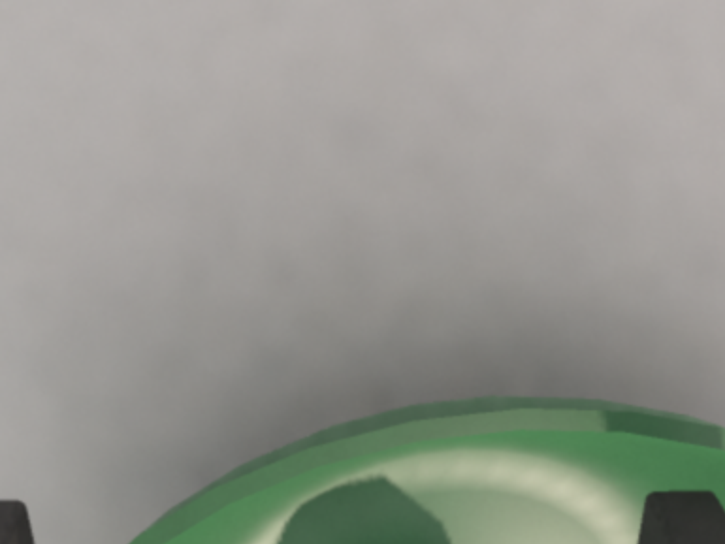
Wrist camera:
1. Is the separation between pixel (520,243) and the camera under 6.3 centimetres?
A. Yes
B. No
B
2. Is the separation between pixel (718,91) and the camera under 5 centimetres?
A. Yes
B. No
B
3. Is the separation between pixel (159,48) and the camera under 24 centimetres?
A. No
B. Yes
B
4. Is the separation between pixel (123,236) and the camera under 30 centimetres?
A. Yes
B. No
A
